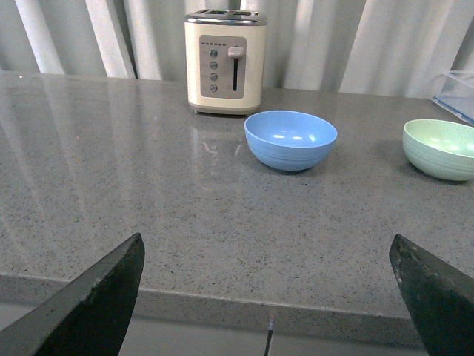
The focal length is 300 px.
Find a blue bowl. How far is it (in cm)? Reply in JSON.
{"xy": [286, 147], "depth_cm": 37.5}
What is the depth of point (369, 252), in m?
0.302
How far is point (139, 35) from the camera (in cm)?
78.5
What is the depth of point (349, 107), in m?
0.701
